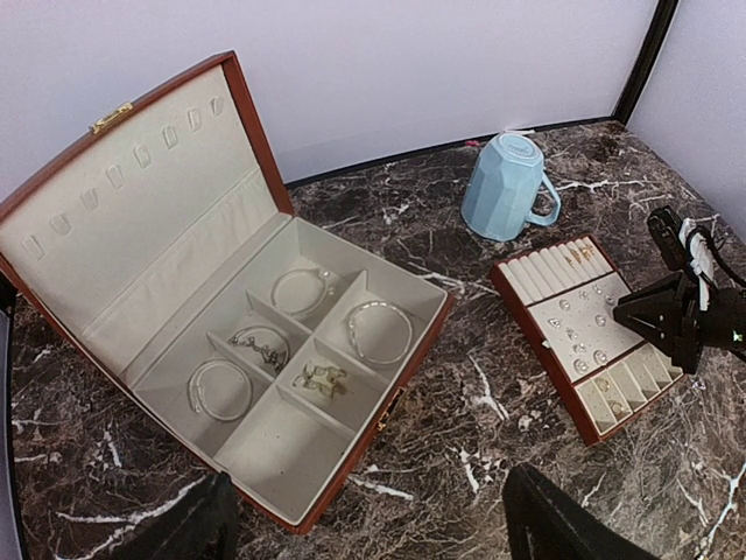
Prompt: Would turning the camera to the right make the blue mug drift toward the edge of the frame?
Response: no

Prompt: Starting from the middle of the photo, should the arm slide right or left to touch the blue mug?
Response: right

